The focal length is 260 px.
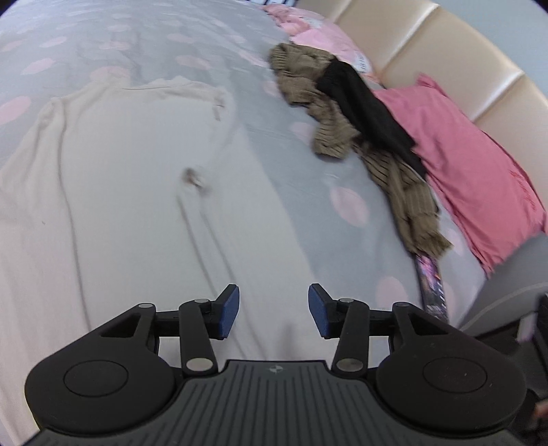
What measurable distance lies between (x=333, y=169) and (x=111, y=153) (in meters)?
0.321

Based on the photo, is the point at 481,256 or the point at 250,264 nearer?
the point at 250,264

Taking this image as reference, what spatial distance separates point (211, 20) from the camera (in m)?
0.609

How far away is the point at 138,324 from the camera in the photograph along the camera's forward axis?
7.6cm

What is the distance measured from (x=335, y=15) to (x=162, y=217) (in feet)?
4.907

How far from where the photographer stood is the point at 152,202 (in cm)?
23.1

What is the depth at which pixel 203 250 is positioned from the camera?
230 mm

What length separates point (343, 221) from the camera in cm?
34.1

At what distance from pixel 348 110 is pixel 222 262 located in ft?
1.195

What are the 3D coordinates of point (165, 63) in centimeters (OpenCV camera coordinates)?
(-20.9, -31.4, 37.3)

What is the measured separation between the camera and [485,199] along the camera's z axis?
525 mm

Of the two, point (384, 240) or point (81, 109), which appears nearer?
point (81, 109)

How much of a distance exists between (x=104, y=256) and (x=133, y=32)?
0.576 meters

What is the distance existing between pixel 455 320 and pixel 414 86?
31.23 inches

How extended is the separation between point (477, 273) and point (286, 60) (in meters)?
0.698

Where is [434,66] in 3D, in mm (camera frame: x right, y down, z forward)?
(640, -665, 730)

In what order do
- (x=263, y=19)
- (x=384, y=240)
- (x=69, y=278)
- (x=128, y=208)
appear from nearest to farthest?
(x=69, y=278) → (x=128, y=208) → (x=384, y=240) → (x=263, y=19)

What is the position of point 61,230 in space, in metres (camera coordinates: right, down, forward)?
(-0.196, 0.000, 0.171)

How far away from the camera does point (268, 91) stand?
45.5 cm

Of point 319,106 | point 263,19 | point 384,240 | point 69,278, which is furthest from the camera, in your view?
point 263,19

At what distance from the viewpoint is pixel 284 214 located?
0.982ft

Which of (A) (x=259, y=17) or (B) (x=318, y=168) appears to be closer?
(B) (x=318, y=168)

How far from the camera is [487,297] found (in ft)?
1.638
